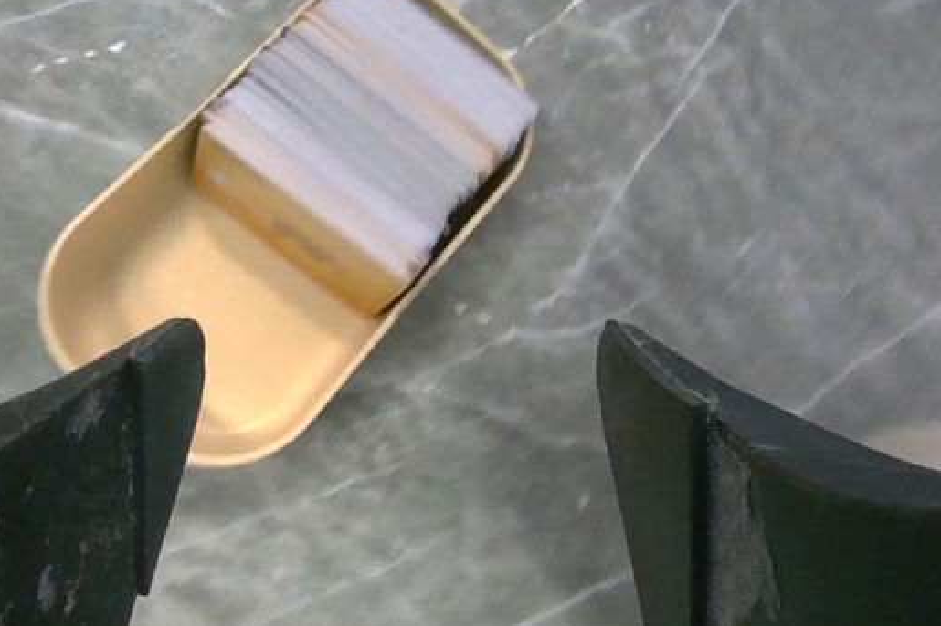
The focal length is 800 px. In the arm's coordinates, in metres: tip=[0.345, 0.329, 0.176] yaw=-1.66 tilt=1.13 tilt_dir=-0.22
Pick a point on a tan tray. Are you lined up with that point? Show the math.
Tan tray: pixel (154, 260)
Going straight down, the gripper lands at: (314, 383)
Error right in the image: about -0.059 m
Error up in the image: about 0.046 m
Image right, in the arm's axes = (cos(yaw), sin(yaw)) = (cos(-1.66), sin(-1.66)) = (-0.089, -0.996)
Image up, in the arm's axes = (-sin(yaw), cos(yaw)) = (0.996, -0.089)
Move = error right * image right + error up * image up = -0.059 * (-0.089, -0.996) + 0.046 * (0.996, -0.089) = (0.051, 0.055) m
New position = tip + move = (0.345, 0.329) + (0.051, 0.055) = (0.396, 0.384) m
Distance to move = sqrt(0.051^2 + 0.055^2) = 0.075 m
Lined up (within 0.02 m)? 0.075 >= 0.02, so no
